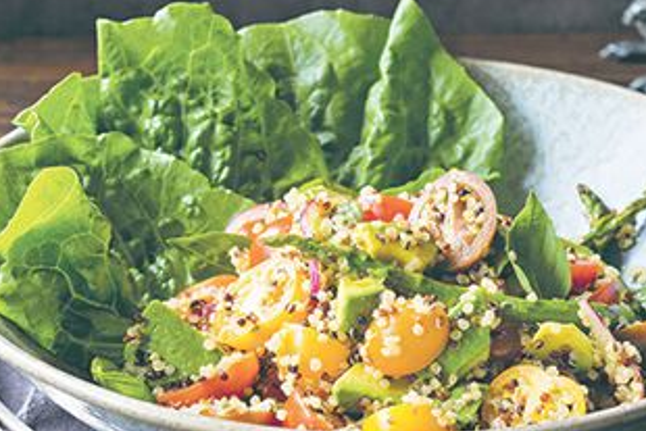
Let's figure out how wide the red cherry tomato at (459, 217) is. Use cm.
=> Something like 2.8 cm.
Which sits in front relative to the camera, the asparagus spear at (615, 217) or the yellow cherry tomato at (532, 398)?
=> The yellow cherry tomato.
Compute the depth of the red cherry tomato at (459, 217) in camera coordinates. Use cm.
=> Around 77.6 cm.
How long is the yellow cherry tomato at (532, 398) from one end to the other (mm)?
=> Estimated 28 mm.
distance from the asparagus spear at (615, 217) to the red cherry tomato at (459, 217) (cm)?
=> About 8.5 cm.
